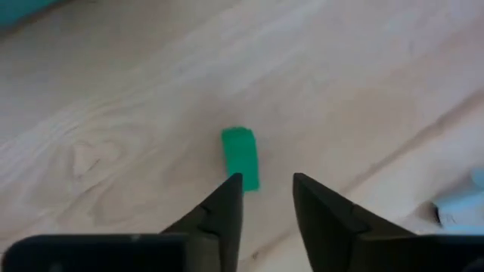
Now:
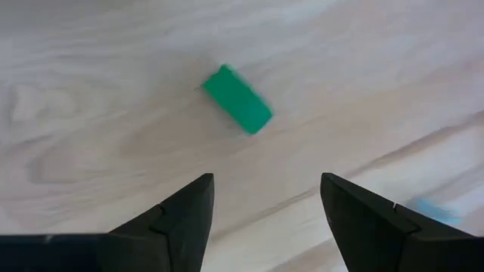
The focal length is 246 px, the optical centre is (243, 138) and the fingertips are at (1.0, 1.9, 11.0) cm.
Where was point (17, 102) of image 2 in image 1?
[75, 160]
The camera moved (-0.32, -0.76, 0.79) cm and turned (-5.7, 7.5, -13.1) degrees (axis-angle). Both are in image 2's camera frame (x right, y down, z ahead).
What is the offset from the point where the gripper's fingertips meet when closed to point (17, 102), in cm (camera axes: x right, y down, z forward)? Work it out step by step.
Match in image 1: (75, 160)
Lens distortion: small
Corrected for the turn = (75, 160) rotated by (5.7, -7.5, 13.1) degrees = (24, 90)
Disparity in y = 90 - 102 = -12 px
Pixels from centre = 90 - 138 = -48 px
Depth = (focal length * move down - pixels from centre * move ahead) / disparity = (246 * (-0.76) - (-48) * 0.79) / (-12) = (-186.96 - (-37.92)) / (-12) = -149.04 / (-12) = 12.4 cm
Right of the camera ~ -11.6 cm
Down from the camera ~ -1.9 cm
From the fingertips = (right, down, depth) - fingertips = (-11.6, -1.9, 12.4) - (1.0, 1.9, 11.0) = (-12.6, -3.8, 1.4) cm
Between the fingers? no
